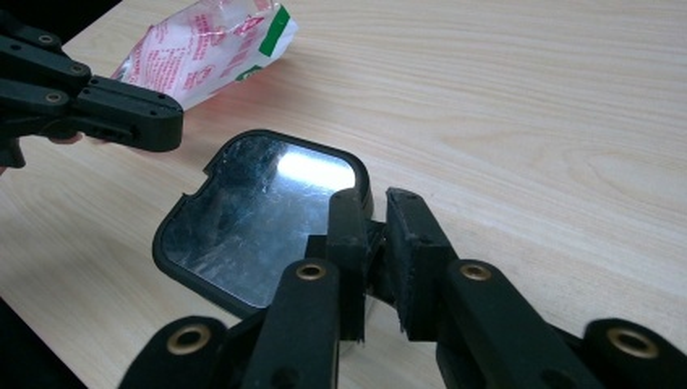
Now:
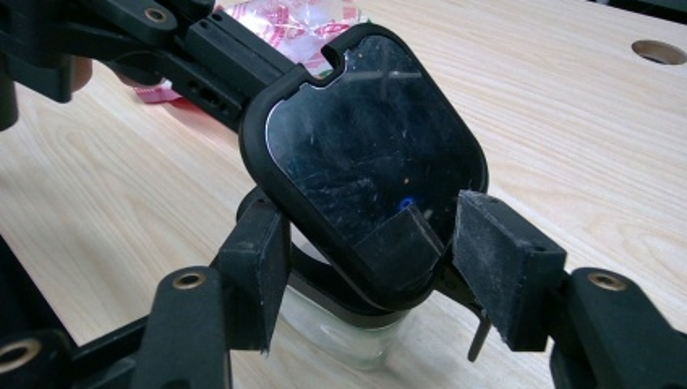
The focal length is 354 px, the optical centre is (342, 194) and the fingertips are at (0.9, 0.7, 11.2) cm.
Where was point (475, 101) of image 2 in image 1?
[412, 57]
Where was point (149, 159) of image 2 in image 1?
[114, 197]
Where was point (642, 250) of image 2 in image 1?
[587, 173]
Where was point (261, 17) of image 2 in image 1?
[183, 30]
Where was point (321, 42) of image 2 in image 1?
[240, 43]
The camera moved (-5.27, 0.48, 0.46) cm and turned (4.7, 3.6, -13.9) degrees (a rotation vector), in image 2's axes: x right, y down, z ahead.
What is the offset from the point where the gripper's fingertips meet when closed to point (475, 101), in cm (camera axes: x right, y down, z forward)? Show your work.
In image 1: (412, 57)
Lens distortion: small
Without the rotation = (412, 57) rotated by (-4.7, -3.6, 13.9) degrees = (414, 108)
Disparity in x = 414 - 475 = -61 px
Pixels from centre = 414 - 342 = 72 px
Depth = (focal length × move right - pixels from centre × move ahead) / disparity = (354 × (-5.27) - 72 × 0.46) / (-61) = (-1865.58 - 33.12) / (-61) = -1898.7 / (-61) = 31.1 cm
Right of the camera = (x - centre x) × depth / focal length = (475 - 342) × 31.1 / 354 = 11.7 cm
Down from the camera = (y - centre y) × depth / focal length = (101 - 194) × 31.1 / 354 = -8.2 cm
Offset = (right, down, depth) - fingertips = (11.7, -8.2, 31.1) - (0.9, 0.7, 11.2) = (10.8, -8.9, 19.9) cm
Between the fingers? no
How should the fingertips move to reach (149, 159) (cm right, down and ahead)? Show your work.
In image 1: (114, 197)
Lens distortion: small
Without the rotation = (114, 197) rotated by (-4.7, -3.6, 13.9) degrees = (85, 167)
Disparity in x = 85 - 149 = -64 px
Pixels from centre = 85 - 342 = -257 px
Depth = (focal length × move right - pixels from centre × move ahead) / disparity = (354 × (-5.27) - (-257) × 0.46) / (-64) = (-1865.58 - (-118.22)) / (-64) = -1747.36 / (-64) = 27.3 cm
Right of the camera = (x - centre x) × depth / focal length = (149 - 342) × 27.3 / 354 = -14.9 cm
Down from the camera = (y - centre y) × depth / focal length = (159 - 194) × 27.3 / 354 = -2.7 cm
Offset = (right, down, depth) - fingertips = (-14.9, -2.7, 27.3) - (0.9, 0.7, 11.2) = (-15.8, -3.4, 16.1) cm
Between the fingers? no
